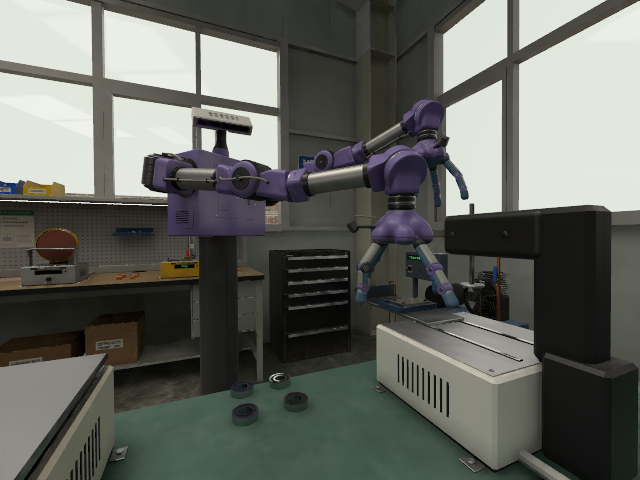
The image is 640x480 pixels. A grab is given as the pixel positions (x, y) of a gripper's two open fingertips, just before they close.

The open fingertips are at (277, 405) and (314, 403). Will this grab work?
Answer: Yes

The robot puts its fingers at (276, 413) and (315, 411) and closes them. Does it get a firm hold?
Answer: No

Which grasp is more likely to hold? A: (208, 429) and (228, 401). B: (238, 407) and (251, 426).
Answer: B

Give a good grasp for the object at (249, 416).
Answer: [[224, 420], [265, 413]]

